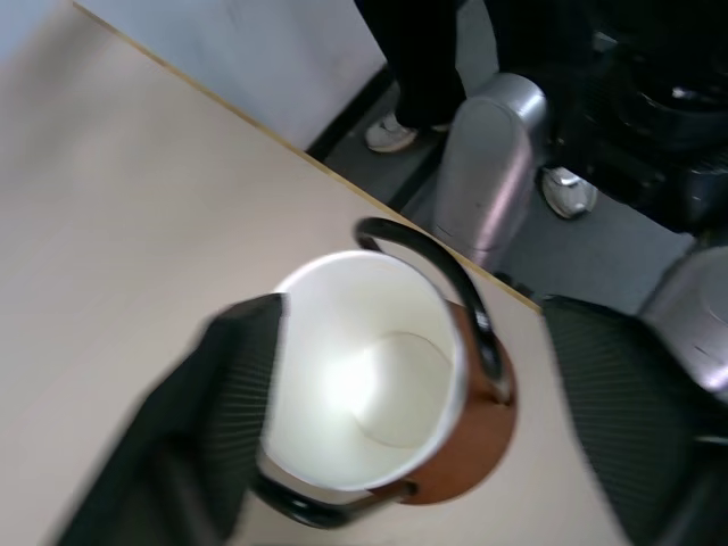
- closest between point (449,505) and point (232,122): Point (449,505).
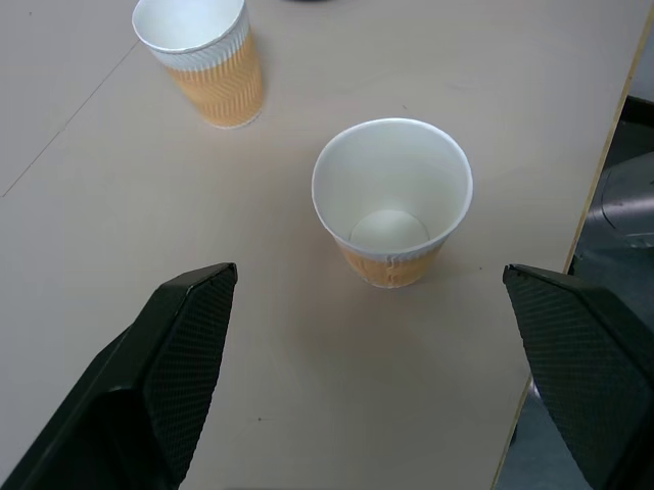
- closest between point (367,196) and point (339,160): Point (339,160).
